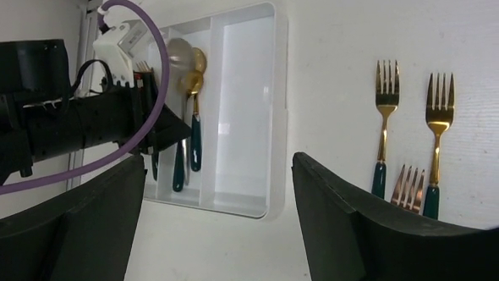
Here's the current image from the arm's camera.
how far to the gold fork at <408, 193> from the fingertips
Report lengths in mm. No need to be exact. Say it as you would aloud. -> two hundred sixty-seven millimetres
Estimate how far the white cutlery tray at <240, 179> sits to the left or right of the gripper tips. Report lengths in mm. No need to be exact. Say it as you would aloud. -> right twenty millimetres
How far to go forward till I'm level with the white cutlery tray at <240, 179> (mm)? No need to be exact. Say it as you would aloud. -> one hundred forty millimetres
